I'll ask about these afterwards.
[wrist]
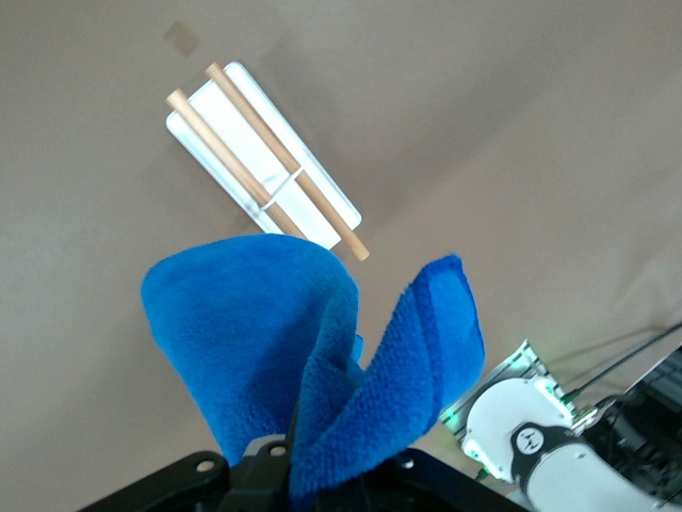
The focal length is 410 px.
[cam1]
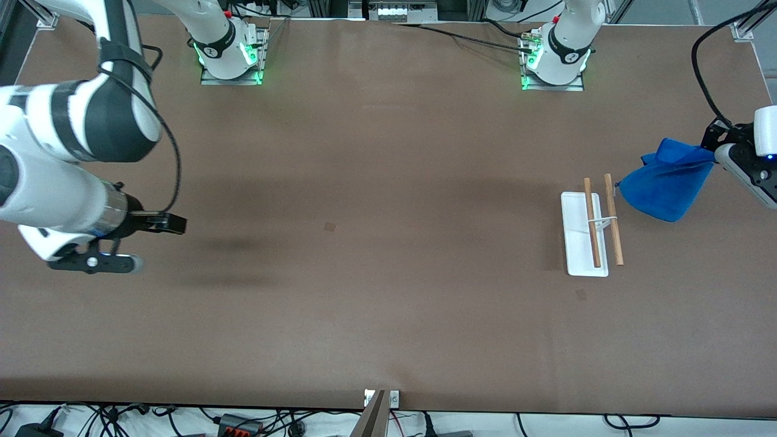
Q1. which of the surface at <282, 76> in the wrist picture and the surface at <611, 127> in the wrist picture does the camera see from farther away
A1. The surface at <611, 127> in the wrist picture

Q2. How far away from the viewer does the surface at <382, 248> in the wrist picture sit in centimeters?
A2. 56.9 centimetres

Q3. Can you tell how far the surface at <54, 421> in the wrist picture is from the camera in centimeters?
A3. 52.8 centimetres

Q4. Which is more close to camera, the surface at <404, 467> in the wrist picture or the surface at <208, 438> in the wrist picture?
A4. The surface at <404, 467> in the wrist picture

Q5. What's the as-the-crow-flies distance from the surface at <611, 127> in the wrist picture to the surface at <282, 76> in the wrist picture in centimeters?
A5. 47.9 centimetres

